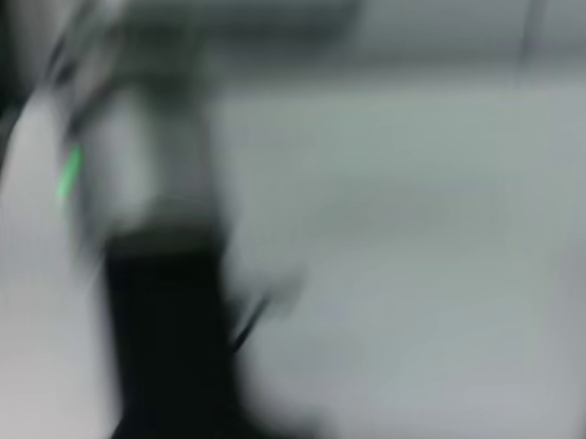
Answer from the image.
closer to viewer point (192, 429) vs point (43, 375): point (192, 429)
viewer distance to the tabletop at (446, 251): 57.7 cm
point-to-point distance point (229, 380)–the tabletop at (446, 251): 28.1 cm
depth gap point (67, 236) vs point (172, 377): 28.1 cm
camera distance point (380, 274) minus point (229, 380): 24.6 cm
